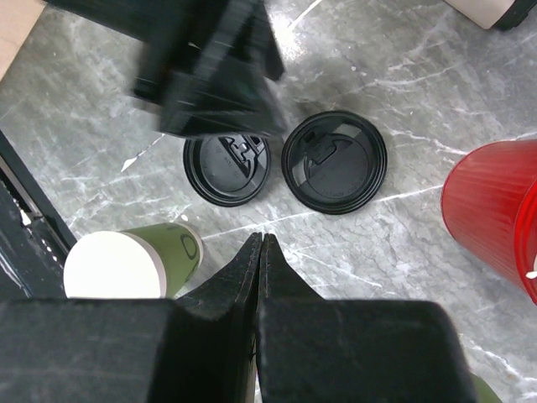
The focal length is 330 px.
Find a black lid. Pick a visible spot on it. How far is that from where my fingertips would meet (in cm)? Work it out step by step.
Where the fingertips would meet: pixel (262, 240), depth ≈ 14.9 cm
Black lid: pixel (334, 157), depth ≈ 30.2 cm
Ahead = object depth - fingertip depth = 30.2 - 14.9 = 15.3 cm
Right of the fingertips ≈ 6.0 cm
Down from the fingertips ≈ -5.7 cm
Total distance = √(ahead² + right² + down²) = √(15.3² + 6.0² + (-5.7)²) = 17.4 cm
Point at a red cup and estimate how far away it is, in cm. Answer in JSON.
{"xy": [489, 195], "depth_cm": 21.2}
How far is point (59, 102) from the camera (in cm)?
37.2
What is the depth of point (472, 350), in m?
0.32
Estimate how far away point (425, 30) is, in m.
0.29
